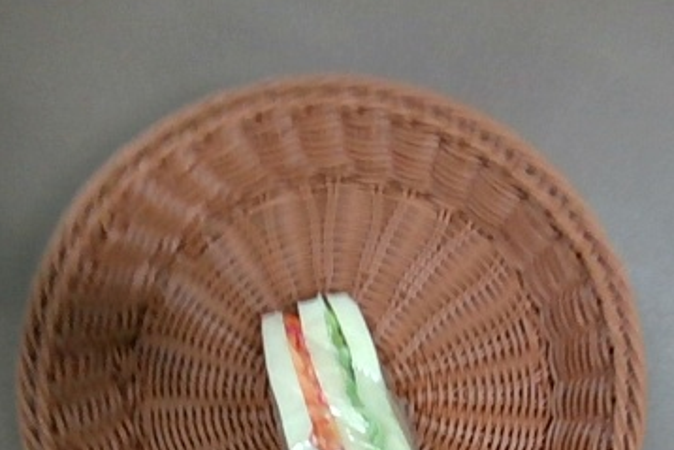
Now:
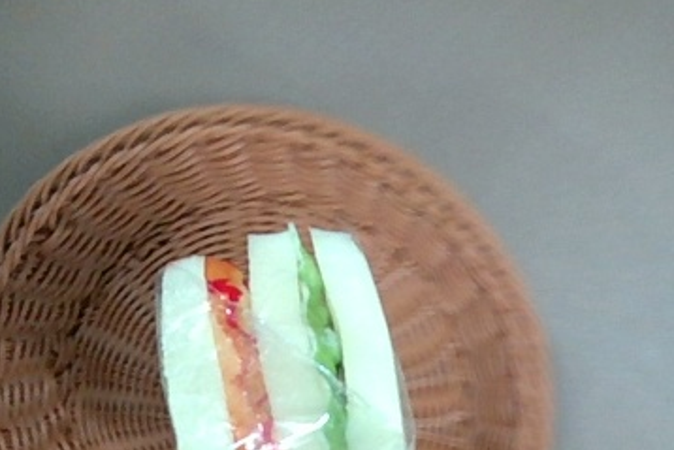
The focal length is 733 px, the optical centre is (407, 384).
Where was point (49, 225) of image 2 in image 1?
[102, 227]
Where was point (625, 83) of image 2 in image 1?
[668, 10]
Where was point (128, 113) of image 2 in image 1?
[163, 111]
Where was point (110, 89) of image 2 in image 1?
[141, 88]
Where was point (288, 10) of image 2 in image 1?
out of view
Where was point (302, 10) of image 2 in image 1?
out of view
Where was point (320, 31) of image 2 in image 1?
out of view
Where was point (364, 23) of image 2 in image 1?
out of view
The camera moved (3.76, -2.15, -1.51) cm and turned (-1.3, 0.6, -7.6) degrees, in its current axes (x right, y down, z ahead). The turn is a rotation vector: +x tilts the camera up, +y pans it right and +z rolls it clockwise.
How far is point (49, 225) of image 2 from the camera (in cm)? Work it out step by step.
In image 1: (102, 227)
Lens distortion: small
Corrected for the turn = (102, 227) rotated by (1.3, -0.6, 7.6) degrees = (116, 169)
Parallax in x = 116 - 49 = 67 px
Pixels from centre = 116 - 407 = -291 px
Depth = (focal length × move right - pixels from centre × move ahead) / parallax = (733 × 3.76 - (-291) × (-1.51)) / 67 = (2756.08 - 439.41) / 67 = 2316.67 / 67 = 34.6 cm
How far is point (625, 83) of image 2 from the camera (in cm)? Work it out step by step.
In image 1: (668, 10)
Lens distortion: small
Corrected for the turn = (668, 10) rotated by (1.3, -0.6, 7.6) degrees = (711, 28)
Parallax in x = 711 - 625 = 86 px
Pixels from centre = 711 - 407 = 304 px
Depth = (focal length × move right - pixels from centre × move ahead) / parallax = (733 × 3.76 - 304 × (-1.51)) / 86 = (2756.08 - (-459.04)) / 86 = 3215.12 / 86 = 37.4 cm
